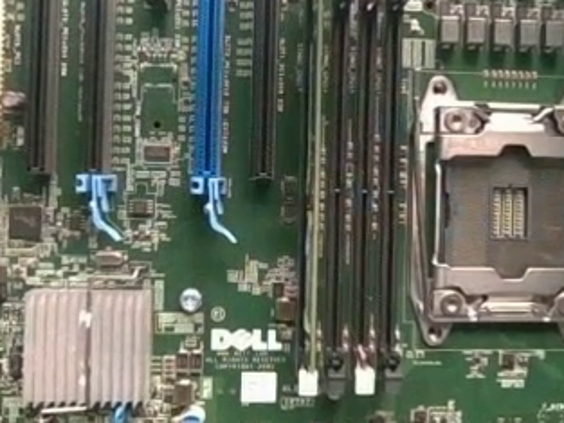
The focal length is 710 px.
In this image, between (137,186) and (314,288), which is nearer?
(314,288)

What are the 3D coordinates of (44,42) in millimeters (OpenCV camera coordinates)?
(-86, -61, 258)

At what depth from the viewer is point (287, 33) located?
0.269 meters

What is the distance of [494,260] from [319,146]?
0.080 metres

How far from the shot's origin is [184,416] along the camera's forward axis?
0.265m

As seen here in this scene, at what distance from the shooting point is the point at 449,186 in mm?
270

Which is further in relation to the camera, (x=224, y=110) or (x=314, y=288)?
(x=224, y=110)

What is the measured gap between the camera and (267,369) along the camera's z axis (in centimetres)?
27.4

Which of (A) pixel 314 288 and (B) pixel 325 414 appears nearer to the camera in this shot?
(A) pixel 314 288

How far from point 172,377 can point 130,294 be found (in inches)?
1.39

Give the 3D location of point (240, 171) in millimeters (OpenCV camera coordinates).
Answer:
(-15, -15, 270)

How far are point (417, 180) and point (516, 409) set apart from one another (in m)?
0.099

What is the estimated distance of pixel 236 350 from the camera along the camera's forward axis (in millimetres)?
273

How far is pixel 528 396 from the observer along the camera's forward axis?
27.7 cm

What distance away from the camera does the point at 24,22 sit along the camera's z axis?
26.7 centimetres

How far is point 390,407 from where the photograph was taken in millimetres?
275

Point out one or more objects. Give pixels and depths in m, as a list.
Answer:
- CPU socket (503,213): 0.272 m
- motherboard (195,281): 0.271 m

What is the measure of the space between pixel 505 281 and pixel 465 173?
1.73 inches
